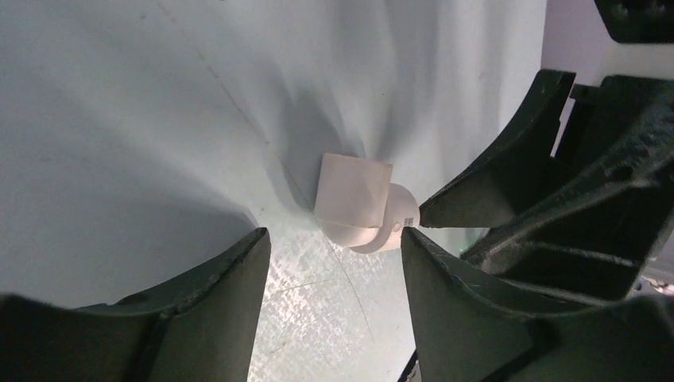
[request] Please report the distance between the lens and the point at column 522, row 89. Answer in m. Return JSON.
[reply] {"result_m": 0.425}
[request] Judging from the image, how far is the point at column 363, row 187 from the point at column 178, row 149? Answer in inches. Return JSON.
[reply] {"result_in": 3.0}
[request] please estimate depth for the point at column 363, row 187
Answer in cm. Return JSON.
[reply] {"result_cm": 15.4}
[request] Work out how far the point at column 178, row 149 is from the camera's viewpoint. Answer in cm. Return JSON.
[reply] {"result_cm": 11.3}
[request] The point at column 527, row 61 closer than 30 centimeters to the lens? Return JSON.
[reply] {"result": false}
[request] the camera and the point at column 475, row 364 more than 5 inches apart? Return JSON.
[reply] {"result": false}
